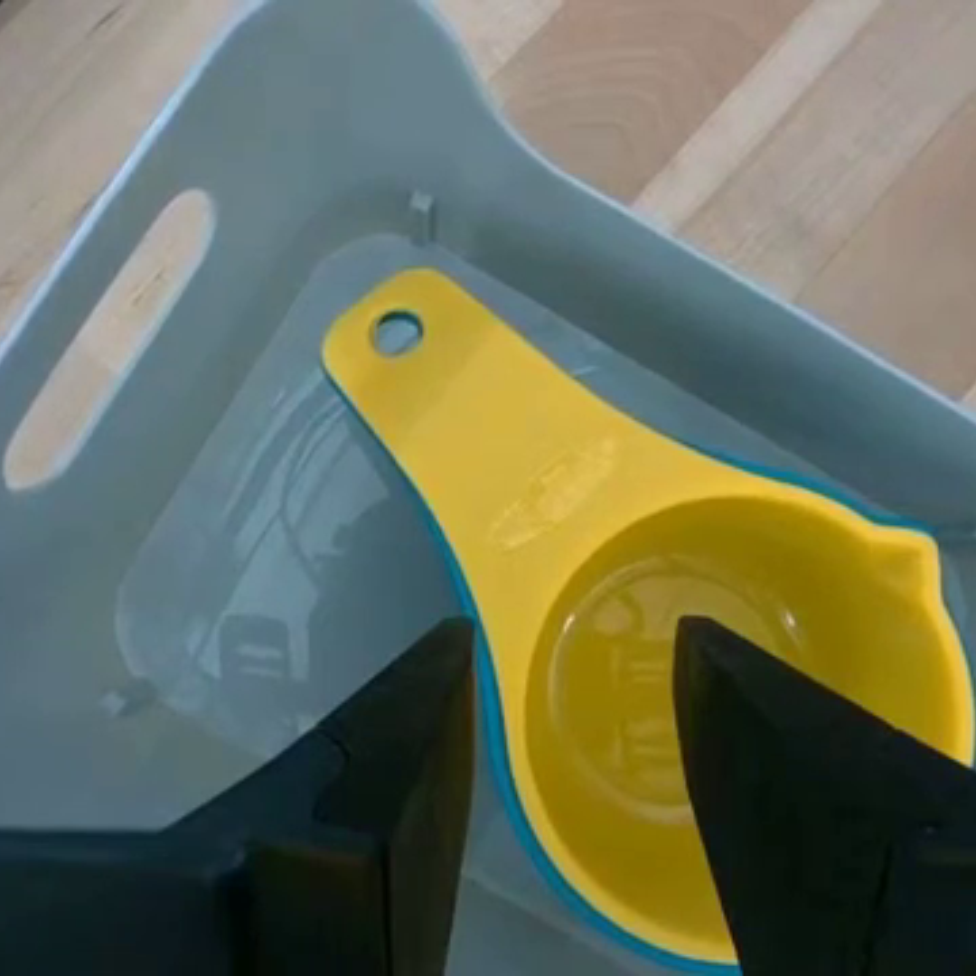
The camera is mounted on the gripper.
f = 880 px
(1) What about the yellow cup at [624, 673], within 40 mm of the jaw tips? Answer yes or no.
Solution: no
